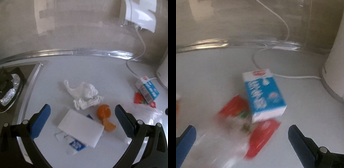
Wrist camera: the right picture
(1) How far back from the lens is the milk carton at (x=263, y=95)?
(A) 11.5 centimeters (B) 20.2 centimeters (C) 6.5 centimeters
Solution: (B)
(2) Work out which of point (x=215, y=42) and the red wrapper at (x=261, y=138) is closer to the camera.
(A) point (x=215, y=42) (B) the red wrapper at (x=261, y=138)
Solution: (B)
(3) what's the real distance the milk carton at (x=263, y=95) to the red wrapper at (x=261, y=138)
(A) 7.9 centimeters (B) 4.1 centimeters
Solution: (A)
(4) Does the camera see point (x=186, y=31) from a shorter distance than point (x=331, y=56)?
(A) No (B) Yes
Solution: (A)
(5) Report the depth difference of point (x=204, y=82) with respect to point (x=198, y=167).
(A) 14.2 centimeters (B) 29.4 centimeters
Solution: (A)
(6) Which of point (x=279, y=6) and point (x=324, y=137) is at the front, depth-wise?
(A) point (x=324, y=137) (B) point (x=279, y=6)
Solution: (A)
